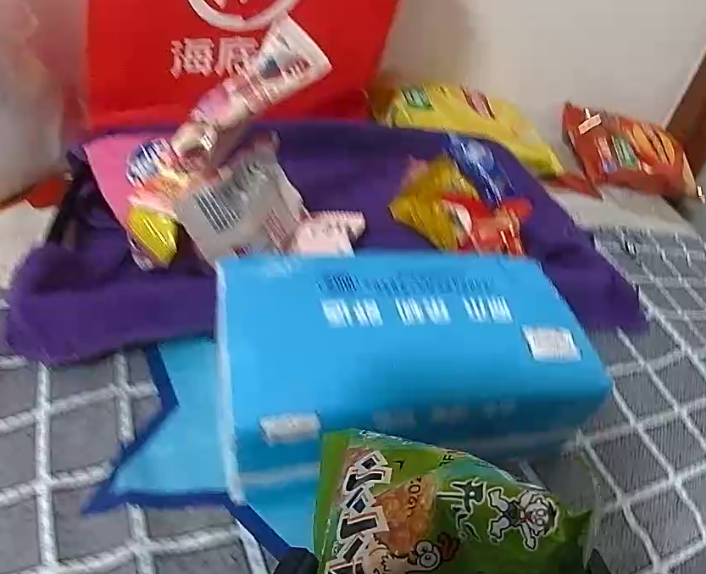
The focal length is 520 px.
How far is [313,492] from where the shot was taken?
0.195m

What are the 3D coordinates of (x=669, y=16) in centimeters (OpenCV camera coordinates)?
(35.5, -36.8, 50.1)

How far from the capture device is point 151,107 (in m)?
0.370

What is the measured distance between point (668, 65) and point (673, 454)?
554 millimetres

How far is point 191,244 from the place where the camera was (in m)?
0.260

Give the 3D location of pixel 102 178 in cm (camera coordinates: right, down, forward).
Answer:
(-13.8, -6.7, 26.4)

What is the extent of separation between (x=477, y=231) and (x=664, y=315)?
170 millimetres

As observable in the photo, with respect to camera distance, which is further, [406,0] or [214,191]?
[406,0]

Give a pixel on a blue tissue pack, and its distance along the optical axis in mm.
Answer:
(401, 364), 182 mm

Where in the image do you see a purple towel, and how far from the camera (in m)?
(112,313), 0.220 m

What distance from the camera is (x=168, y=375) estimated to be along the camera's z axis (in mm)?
233

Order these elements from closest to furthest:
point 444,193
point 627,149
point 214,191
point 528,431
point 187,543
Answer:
point 187,543 → point 528,431 → point 214,191 → point 444,193 → point 627,149

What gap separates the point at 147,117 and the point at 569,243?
0.321 m

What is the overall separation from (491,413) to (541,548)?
10.3 cm

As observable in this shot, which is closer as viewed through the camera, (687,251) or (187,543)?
(187,543)

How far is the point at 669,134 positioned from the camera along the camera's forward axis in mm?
619

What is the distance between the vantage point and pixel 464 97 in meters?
0.488

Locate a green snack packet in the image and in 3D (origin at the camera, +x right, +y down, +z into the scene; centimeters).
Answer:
(435, 559), at (1.5, 5.0, 8.6)

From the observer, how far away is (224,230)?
0.832 feet

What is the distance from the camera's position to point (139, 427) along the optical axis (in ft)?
0.685
